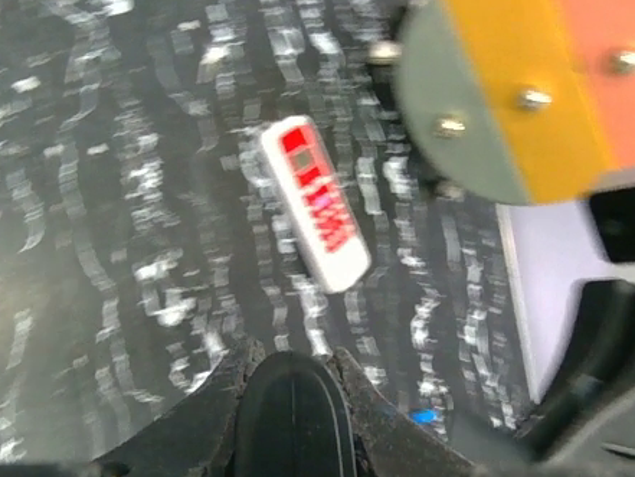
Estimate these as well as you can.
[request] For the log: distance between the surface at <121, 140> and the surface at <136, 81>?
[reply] Looks like 0.043 meters.
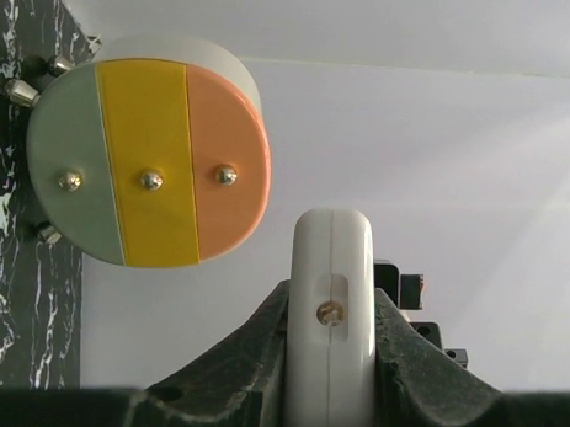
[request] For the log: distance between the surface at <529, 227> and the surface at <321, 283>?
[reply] Looks like 0.852 meters.
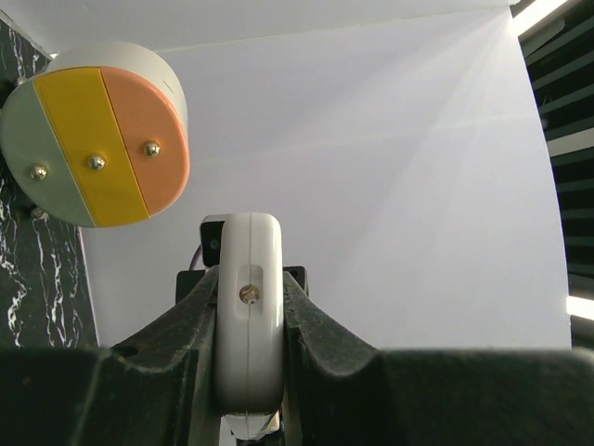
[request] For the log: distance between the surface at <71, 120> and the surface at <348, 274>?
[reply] Looks like 0.572 meters.
